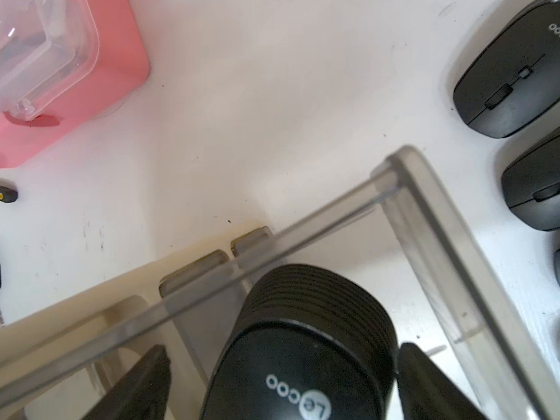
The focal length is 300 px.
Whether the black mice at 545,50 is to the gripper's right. Yes
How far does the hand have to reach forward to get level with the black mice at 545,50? Approximately 5.9 inches
